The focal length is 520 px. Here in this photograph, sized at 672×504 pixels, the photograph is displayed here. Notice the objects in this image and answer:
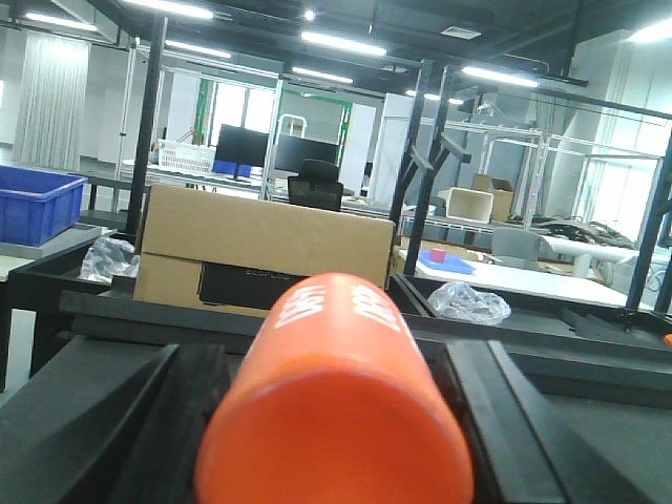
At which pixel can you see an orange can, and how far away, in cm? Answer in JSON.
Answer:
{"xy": [336, 420], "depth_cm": 8.4}

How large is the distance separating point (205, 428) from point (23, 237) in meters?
1.473

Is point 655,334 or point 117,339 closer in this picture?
point 117,339

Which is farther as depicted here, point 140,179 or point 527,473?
point 140,179

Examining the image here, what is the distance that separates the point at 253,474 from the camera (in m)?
0.083

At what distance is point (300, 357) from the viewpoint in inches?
3.43

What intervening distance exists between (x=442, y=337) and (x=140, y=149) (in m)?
1.194

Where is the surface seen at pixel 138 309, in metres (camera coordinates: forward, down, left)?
(0.902, 0.139, 0.322)

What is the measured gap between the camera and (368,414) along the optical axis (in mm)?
83

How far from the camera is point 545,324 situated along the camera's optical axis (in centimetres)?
174.3

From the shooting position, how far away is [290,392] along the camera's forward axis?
0.083 metres

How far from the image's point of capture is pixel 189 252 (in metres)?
0.925

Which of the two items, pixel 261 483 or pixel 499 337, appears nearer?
pixel 261 483

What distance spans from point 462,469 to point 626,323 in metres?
2.071

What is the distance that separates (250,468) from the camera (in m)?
0.083

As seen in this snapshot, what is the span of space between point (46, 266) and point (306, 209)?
728 mm

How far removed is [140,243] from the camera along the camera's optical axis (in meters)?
1.118

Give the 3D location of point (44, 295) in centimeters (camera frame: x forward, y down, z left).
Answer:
(120.6, 15.4, 64.5)
